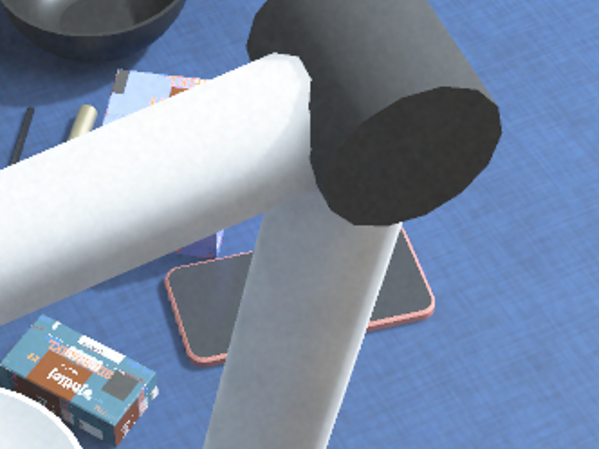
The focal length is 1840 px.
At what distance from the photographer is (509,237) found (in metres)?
1.136

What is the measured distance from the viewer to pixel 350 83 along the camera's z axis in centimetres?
57.1

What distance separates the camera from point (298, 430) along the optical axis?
2.292 ft

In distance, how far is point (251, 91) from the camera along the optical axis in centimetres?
58.3

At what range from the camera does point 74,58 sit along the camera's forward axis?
1.194m

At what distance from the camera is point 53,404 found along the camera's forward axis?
3.394ft

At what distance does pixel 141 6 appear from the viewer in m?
1.255

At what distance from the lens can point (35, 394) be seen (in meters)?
1.037

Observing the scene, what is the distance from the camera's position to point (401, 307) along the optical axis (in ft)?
3.572
